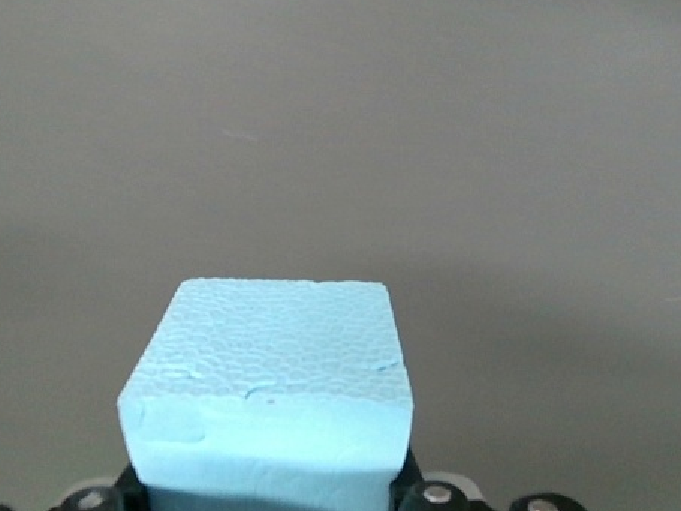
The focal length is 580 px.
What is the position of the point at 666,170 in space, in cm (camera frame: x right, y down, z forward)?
(28.3, -7.4, 51.2)

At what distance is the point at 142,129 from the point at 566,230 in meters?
0.381

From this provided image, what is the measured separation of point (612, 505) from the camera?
0.610 m

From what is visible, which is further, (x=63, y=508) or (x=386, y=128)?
(x=386, y=128)

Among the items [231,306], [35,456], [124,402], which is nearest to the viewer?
[124,402]

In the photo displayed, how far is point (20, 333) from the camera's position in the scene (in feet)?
1.751

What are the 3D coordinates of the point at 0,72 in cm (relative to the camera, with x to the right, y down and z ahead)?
(-28.2, -15.2, 46.6)

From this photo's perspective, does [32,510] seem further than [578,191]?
Yes

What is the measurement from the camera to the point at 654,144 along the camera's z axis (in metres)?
0.505

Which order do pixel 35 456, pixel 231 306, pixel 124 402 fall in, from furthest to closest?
pixel 35 456
pixel 231 306
pixel 124 402

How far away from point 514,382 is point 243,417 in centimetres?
49.9

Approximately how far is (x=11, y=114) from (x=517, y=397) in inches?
20.76

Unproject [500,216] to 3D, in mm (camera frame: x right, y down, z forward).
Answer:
(141, -35, 519)

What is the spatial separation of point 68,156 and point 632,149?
48.6 centimetres

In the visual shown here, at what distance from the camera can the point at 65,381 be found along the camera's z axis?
550 millimetres

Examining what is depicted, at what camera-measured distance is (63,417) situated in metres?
0.561

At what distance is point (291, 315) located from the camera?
146mm

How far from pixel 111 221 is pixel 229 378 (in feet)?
1.418

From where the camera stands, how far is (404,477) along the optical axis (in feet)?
0.413

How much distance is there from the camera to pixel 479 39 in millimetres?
476

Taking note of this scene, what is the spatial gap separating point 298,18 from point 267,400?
41.6cm

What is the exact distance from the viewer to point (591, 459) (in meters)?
0.594

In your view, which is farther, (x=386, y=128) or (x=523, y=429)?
(x=523, y=429)
